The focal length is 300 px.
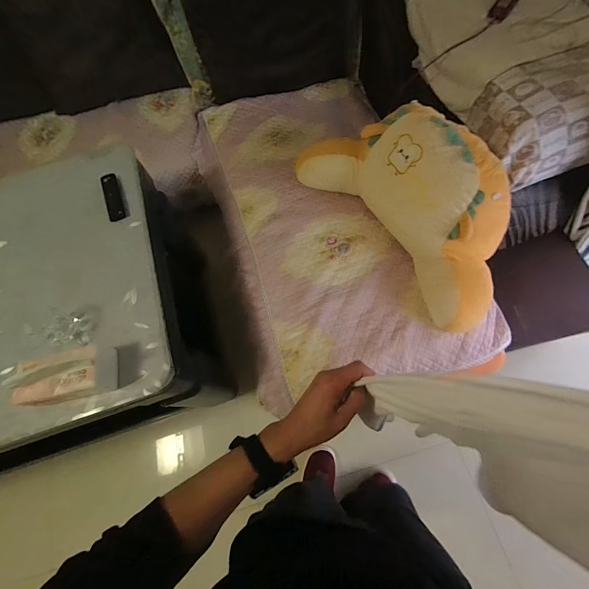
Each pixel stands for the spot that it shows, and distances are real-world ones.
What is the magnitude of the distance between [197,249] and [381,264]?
86.8cm

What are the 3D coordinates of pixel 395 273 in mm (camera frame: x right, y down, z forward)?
(330, -67, 988)

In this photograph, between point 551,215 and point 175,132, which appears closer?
point 551,215

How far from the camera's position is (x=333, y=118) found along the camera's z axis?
1.313m

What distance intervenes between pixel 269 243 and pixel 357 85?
986 mm

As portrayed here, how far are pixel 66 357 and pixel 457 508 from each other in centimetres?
130.9

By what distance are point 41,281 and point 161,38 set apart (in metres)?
1.225

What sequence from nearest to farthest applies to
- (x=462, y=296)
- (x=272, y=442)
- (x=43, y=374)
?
1. (x=272, y=442)
2. (x=43, y=374)
3. (x=462, y=296)

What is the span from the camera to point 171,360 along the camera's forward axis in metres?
0.702

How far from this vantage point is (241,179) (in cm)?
117.0

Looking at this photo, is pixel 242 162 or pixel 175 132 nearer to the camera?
pixel 242 162

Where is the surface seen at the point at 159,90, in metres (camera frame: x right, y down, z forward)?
(-0.636, -0.960, 1.423)

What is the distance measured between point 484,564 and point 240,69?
206.9cm

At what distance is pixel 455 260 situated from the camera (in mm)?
856

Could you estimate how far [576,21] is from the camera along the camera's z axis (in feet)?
2.991

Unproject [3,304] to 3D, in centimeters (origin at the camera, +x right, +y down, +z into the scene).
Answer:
(-77.1, 2.6, 80.1)

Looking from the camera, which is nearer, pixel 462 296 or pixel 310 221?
pixel 462 296

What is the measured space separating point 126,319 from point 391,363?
2.408ft

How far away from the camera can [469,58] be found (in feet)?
3.305

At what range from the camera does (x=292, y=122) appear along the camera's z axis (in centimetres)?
130.3

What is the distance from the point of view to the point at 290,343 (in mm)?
929

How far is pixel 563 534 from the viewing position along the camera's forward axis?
0.266m

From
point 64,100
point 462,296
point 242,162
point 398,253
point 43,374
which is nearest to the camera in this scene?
point 43,374
